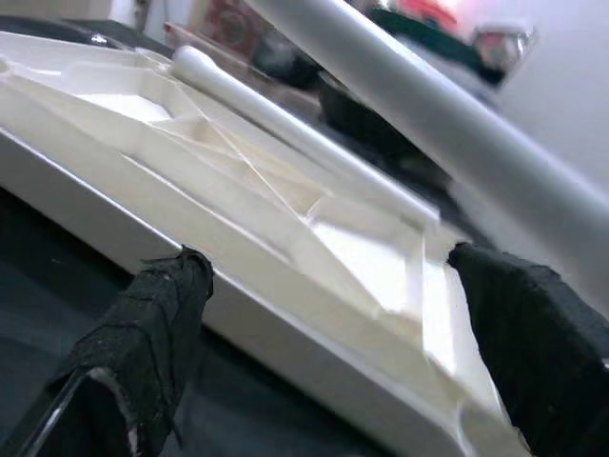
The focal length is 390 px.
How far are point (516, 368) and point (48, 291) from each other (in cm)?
18.5

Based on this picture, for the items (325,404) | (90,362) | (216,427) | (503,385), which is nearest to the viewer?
(90,362)

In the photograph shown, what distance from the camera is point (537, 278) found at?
0.074 metres

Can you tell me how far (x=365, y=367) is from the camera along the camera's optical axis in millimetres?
175

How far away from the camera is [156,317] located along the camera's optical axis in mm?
68

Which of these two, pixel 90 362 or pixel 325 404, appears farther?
pixel 325 404

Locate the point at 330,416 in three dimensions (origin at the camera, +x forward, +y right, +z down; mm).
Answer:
(188, 11, 90)

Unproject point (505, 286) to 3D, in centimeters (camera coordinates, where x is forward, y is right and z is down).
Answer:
(8.0, 4.1, 1.2)

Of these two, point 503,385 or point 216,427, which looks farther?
point 216,427

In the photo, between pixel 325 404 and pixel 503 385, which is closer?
pixel 503 385

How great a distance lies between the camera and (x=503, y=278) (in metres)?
0.081

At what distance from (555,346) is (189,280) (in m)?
0.071

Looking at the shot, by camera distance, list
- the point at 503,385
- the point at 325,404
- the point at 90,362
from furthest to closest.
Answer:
the point at 325,404
the point at 503,385
the point at 90,362

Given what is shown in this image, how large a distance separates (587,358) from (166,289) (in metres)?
0.073

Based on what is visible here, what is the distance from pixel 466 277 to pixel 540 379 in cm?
3.1

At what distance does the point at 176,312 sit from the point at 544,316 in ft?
0.223

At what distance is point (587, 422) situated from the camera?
0.061 m

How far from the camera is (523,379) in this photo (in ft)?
0.240

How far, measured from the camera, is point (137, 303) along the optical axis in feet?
0.230

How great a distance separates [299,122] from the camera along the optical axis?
0.407 m

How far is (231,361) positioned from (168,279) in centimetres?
12.1

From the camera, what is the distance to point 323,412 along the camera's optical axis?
18.8 centimetres

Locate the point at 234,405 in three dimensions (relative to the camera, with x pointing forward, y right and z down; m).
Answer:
(0.172, -0.033, 0.078)
